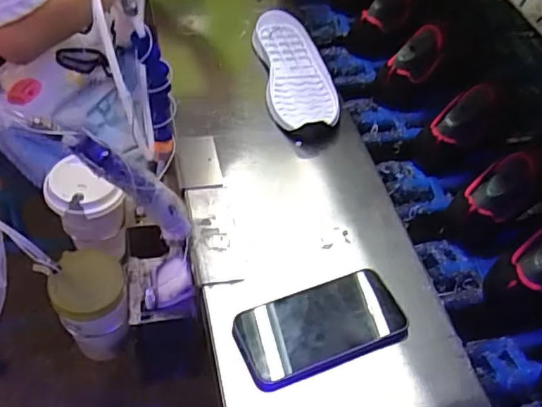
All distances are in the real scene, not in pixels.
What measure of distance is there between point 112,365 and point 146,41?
0.905 m

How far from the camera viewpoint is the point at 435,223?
2.347 ft

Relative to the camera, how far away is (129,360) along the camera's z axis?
1.272 m

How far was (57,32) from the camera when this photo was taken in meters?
0.606

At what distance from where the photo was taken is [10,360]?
1272mm

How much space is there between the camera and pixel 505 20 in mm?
1075

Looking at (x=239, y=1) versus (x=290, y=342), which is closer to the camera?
(x=290, y=342)

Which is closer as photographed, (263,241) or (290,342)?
(290,342)

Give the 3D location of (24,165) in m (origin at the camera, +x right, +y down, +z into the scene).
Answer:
(-0.369, -0.056, 0.852)

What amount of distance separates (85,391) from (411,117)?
95.4 cm

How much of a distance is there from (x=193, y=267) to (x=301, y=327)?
13.8cm

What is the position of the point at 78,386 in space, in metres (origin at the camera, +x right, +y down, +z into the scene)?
(-0.443, 0.422, 1.274)

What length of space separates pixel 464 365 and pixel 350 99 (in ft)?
1.597

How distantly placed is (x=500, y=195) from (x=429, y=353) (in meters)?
0.214

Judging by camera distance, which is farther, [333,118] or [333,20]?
[333,20]

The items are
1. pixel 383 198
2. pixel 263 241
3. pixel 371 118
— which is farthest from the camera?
pixel 371 118

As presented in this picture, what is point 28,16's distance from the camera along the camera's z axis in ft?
1.817

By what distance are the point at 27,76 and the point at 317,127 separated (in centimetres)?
40.3

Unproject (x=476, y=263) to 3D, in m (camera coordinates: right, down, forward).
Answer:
(0.253, 0.074, 0.661)

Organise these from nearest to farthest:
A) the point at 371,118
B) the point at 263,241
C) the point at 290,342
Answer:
the point at 290,342 → the point at 263,241 → the point at 371,118

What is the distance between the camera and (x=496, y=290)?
24.85 inches

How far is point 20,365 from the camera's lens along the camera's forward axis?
1.274 m

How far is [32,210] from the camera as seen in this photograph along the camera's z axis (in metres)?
0.967
